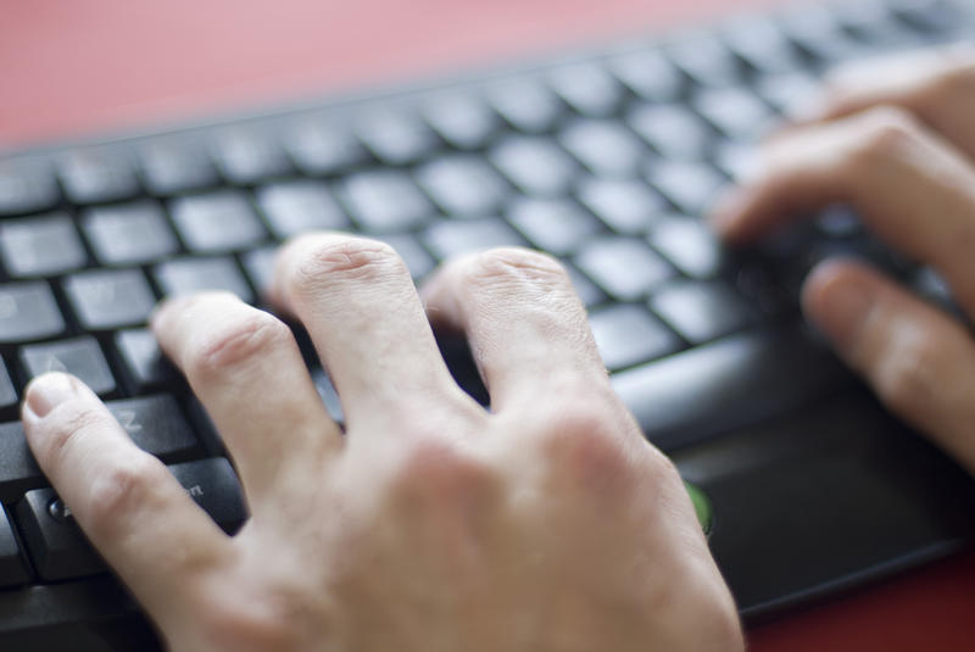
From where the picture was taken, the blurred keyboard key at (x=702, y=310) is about 0.251 m away.
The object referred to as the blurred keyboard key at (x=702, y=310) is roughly 0.019 m long.
